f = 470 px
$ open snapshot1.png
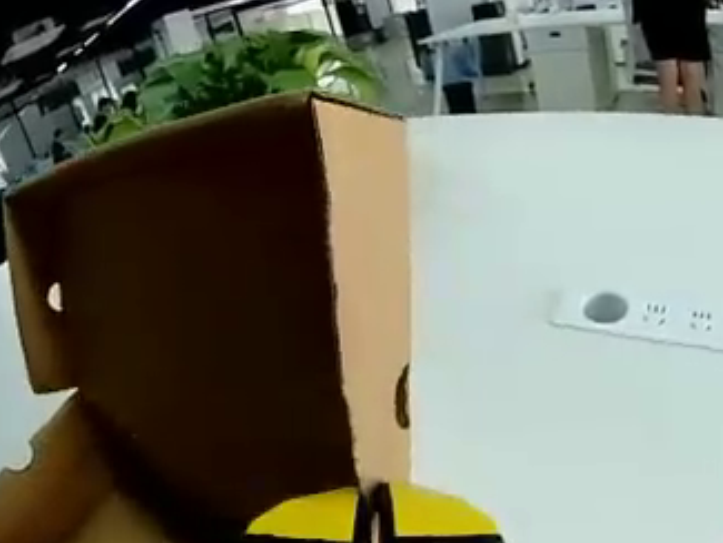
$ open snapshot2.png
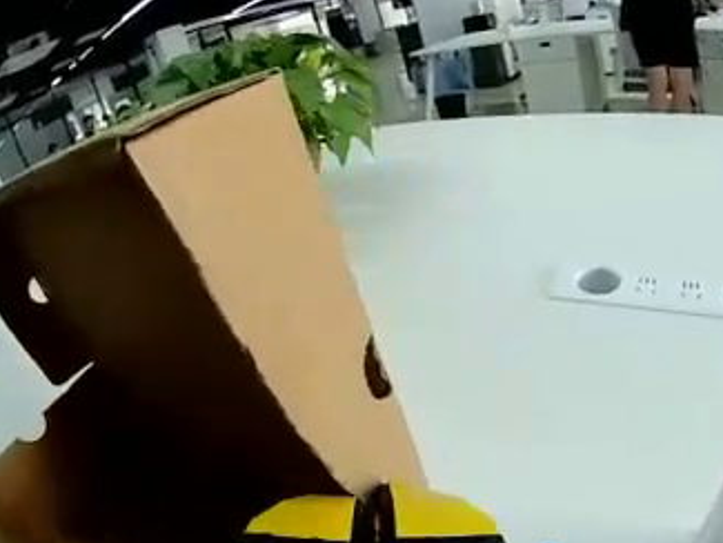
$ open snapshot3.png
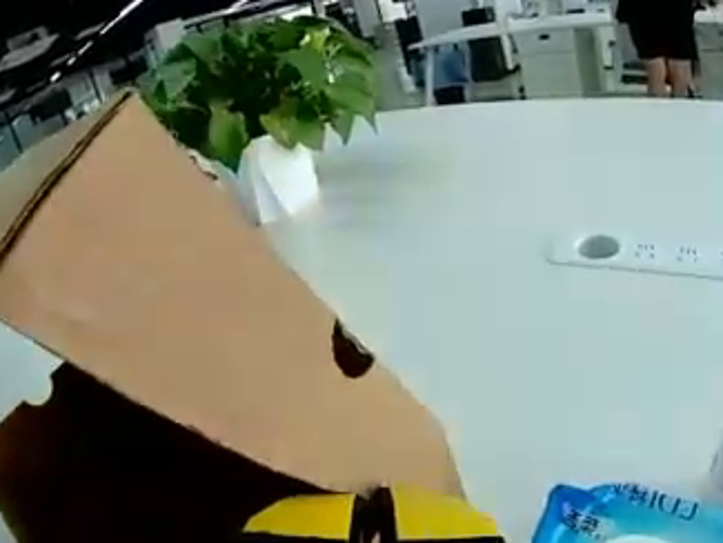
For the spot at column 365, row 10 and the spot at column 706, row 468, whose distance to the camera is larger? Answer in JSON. {"answer": "spot at column 365, row 10"}
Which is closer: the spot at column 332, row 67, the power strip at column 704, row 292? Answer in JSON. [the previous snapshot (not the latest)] {"answer": "power strip at column 704, row 292"}
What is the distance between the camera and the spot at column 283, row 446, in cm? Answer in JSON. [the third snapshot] {"answer_cm": 8.8}
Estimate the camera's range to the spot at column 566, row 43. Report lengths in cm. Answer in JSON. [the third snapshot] {"answer_cm": 256.8}
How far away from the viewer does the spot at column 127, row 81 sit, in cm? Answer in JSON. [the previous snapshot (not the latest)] {"answer_cm": 545.5}
